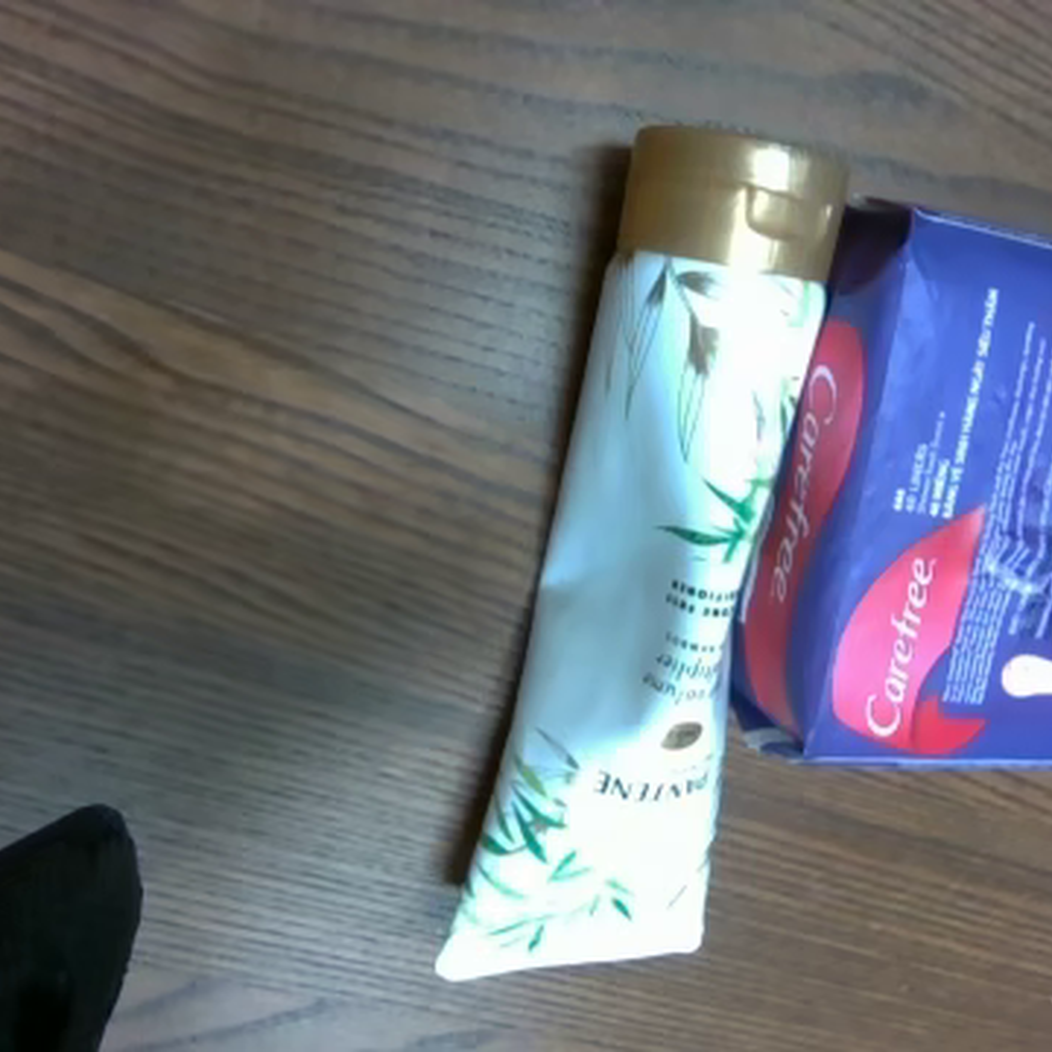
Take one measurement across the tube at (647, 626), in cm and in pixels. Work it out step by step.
Actual size ~ 20.1 cm
Opposite edges: (566, 961), (765, 140)
Size in the image = sqrt((765 - 566)**2 + (961 - 140)**2) = 845 px
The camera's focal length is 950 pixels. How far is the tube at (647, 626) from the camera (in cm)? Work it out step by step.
Distance from the camera = focal length * actual size / size in the image = 950 * 20.1 / 845 = 22.6 cm
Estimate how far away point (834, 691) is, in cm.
20.6
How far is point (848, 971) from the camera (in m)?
0.295
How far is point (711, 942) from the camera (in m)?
0.281
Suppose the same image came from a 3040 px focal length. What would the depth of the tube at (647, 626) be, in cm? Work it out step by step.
Distance from the camera = focal length * actual size / size in the image = 3040 * 20.1 / 845 = 72.3 cm
